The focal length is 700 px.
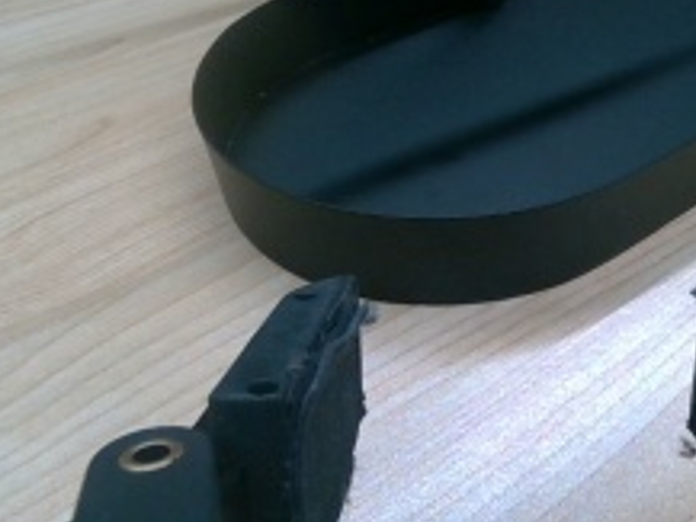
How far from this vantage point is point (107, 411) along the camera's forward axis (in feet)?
0.579

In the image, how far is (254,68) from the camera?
0.256 metres

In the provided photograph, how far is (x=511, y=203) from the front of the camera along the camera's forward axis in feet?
0.682

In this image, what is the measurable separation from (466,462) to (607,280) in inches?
2.64

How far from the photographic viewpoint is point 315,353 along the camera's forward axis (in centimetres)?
8.5

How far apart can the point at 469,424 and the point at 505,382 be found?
0.014 m

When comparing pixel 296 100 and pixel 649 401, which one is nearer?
pixel 649 401

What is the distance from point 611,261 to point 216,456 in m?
0.143

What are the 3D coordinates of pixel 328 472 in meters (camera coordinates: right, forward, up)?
(-0.002, 0.085, -0.026)

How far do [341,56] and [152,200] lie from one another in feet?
0.315

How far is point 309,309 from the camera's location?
9.5 centimetres

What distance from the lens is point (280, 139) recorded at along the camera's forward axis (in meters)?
0.246

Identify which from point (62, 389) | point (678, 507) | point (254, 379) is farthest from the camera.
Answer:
point (62, 389)

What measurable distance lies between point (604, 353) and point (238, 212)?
0.108 m

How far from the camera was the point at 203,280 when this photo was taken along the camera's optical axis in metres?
0.204

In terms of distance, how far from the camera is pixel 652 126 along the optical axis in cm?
22.6

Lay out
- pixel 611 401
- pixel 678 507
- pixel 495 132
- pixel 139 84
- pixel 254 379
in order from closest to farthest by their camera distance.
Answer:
pixel 254 379 < pixel 678 507 < pixel 611 401 < pixel 495 132 < pixel 139 84

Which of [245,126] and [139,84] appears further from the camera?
[139,84]

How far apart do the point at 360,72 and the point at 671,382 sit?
0.557 ft

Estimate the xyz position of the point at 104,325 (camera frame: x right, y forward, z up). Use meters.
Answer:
(-0.064, 0.198, -0.017)

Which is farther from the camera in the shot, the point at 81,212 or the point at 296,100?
the point at 296,100

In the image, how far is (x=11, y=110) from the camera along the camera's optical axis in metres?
0.289

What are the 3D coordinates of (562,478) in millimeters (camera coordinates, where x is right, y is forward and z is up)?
(46, 143, -47)
